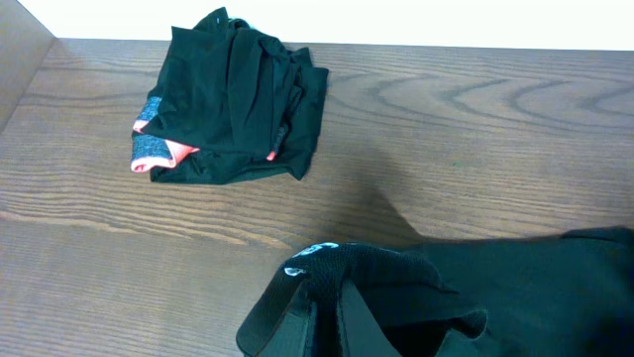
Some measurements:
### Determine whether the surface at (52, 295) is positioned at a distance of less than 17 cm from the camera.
No.

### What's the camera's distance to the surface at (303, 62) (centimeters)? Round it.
About 49 cm.

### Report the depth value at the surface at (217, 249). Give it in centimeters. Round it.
About 43 cm.

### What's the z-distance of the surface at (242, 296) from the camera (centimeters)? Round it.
About 40 cm.

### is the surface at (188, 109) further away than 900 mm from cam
No.

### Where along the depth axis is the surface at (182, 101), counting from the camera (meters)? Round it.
About 0.39 m.

